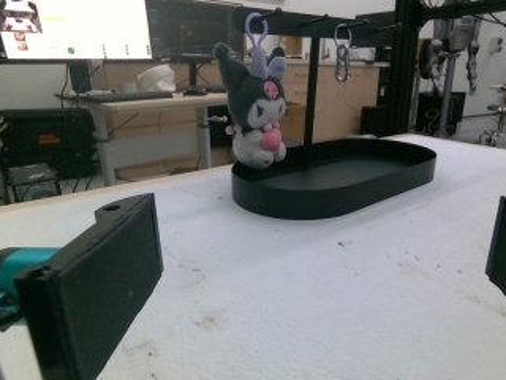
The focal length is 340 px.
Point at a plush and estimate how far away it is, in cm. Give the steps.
Position in the image: (255, 91)
Edges: (228, 106), (285, 106)
Size in pixels = 285 - 228 = 57 px
True size ≈ 6.1 cm
Distance = focal length · true size / size in pixels = 340 · 6.1 / 57 = 36.4 cm
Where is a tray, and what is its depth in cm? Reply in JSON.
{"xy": [334, 176], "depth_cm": 46.0}
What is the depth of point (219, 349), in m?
0.176
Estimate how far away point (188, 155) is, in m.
2.152
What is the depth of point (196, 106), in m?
1.533
